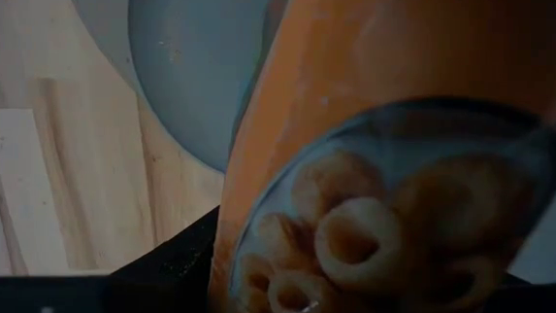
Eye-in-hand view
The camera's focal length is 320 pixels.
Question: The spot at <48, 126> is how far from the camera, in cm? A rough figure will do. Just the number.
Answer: 28

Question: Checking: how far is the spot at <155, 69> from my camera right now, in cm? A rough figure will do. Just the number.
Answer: 27

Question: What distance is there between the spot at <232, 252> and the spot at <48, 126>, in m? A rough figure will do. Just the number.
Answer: 0.30

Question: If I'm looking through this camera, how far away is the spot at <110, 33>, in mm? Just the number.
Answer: 263

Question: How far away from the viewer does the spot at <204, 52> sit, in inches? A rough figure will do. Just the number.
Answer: 11

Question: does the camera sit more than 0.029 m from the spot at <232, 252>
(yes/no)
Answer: Yes

